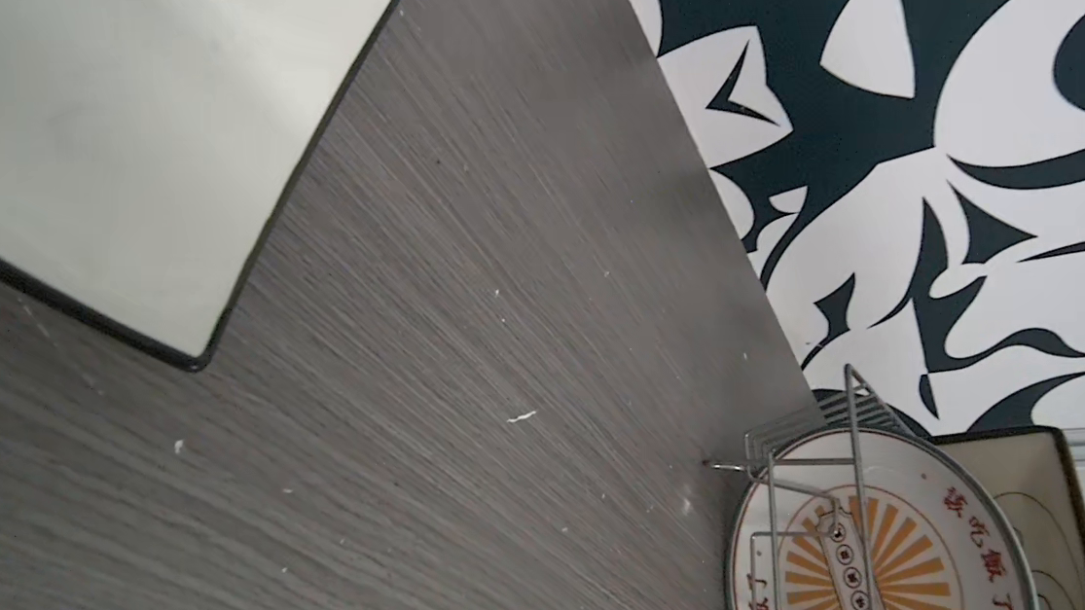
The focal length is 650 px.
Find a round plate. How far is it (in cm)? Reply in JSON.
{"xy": [946, 568], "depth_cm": 39.1}
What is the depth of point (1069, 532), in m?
0.41
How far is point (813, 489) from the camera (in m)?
0.46
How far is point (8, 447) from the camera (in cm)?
14.9
